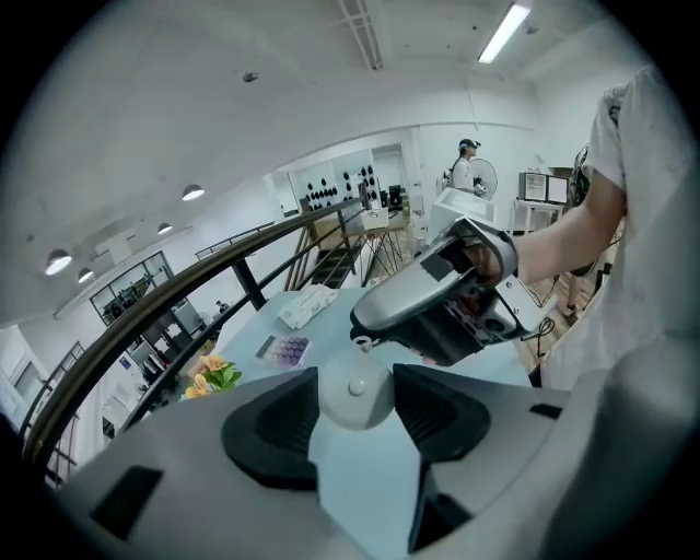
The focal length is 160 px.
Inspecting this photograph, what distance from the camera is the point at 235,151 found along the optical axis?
8.092 ft

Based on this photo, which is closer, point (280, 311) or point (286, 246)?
point (280, 311)

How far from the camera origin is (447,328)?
134 mm

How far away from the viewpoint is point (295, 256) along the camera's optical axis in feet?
3.340

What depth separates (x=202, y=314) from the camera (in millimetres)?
4424

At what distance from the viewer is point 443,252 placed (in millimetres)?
123

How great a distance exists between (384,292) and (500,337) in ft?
0.391

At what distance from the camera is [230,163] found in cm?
271.6

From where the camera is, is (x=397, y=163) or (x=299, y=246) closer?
(x=299, y=246)

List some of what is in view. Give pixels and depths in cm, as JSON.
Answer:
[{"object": "tape measure", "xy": [356, 406], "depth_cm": 8.0}]

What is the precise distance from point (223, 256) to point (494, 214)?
769 millimetres

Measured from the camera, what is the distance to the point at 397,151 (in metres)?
3.812

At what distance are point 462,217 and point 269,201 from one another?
15.157ft

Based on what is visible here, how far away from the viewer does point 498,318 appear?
4.10 inches

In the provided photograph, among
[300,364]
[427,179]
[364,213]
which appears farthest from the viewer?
[427,179]

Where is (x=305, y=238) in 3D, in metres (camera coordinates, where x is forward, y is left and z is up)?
(3.605, 1.075, 1.026)

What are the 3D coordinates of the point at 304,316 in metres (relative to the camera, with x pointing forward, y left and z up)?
(0.468, 0.142, -0.096)

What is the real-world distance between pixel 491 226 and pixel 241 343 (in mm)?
627
